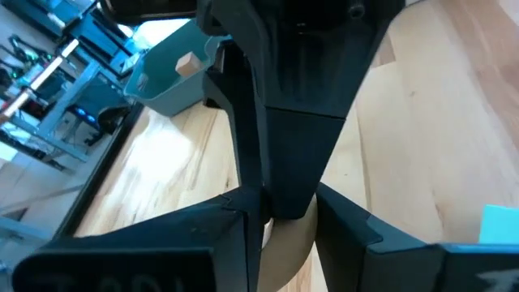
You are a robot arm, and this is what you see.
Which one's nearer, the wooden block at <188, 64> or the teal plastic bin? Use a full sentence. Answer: Between the teal plastic bin and the wooden block at <188, 64>, the nearer to the camera turns out to be the wooden block.
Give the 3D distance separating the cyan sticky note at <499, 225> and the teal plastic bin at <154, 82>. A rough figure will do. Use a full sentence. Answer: The distance from the cyan sticky note at <499, 225> to the teal plastic bin at <154, 82> is 52 centimetres.
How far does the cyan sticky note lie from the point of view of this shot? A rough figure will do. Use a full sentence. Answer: The distance between the lens and the cyan sticky note is 14 centimetres.
